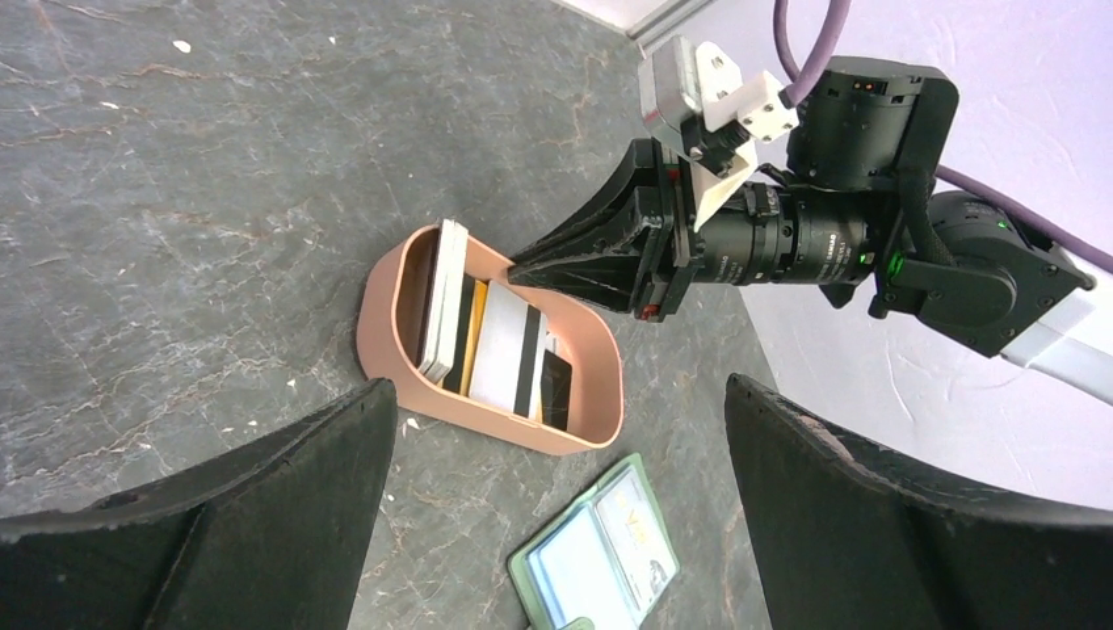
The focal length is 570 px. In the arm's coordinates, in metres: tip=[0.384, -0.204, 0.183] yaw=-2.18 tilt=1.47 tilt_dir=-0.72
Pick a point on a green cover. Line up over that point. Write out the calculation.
Green cover: at (631, 462)
Spot straight below the gripper: (279, 499)
Gap right in the image ≈ 0.259 m
Gap up in the image ≈ 0.071 m
Image right, in the arm's axes = (cos(yaw), sin(yaw)) = (cos(-2.18), sin(-2.18)) = (-0.572, -0.820)
Image up, in the arm's axes = (-sin(yaw), cos(yaw)) = (0.820, -0.572)
Move = gap right × image right + gap up × image up = 0.259 × (-0.572, -0.820) + 0.071 × (0.820, -0.572) = (-0.090, -0.253) m
Goal = tip + move = (0.384, -0.204) + (-0.090, -0.253) = (0.294, -0.457) m
Distance to move = √((-0.090)² + (-0.253)²) = 0.269 m
Lined up already (within 0.02 m)? 0.269 ≥ 0.02, so no
